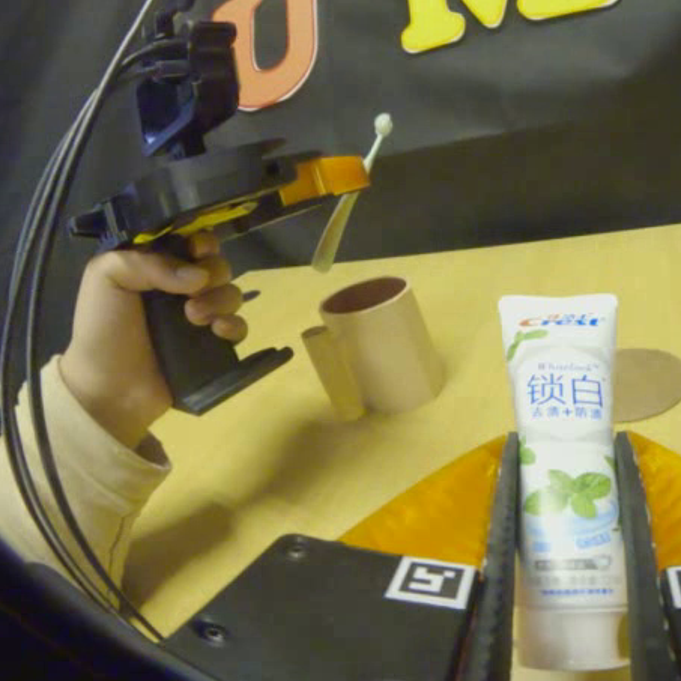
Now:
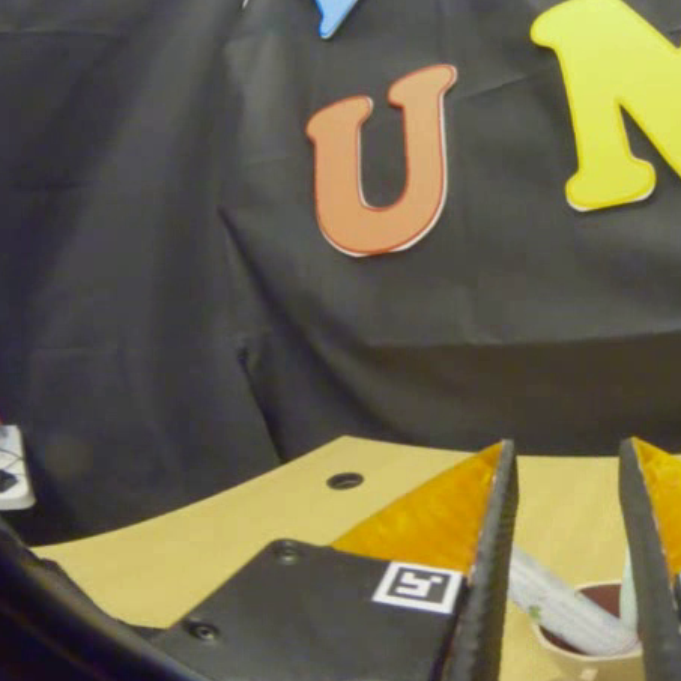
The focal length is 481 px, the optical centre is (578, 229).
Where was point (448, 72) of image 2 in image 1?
out of view
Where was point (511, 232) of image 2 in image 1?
[363, 74]
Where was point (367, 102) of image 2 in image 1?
out of view
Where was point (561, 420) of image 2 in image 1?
[401, 217]
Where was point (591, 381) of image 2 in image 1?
[419, 181]
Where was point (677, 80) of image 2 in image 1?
out of view
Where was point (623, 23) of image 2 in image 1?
out of view
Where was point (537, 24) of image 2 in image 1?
out of view
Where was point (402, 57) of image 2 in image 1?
out of view
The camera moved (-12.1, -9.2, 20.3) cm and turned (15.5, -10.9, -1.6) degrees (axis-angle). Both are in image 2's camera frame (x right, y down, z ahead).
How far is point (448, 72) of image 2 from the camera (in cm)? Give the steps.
Same point in image 1: out of view, so can't triangulate
Depth ~ 67.1 cm
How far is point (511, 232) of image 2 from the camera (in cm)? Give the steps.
Same point in image 1: (363, 74)
Lens distortion: too large to triangulate
Depth ~ 60.0 cm
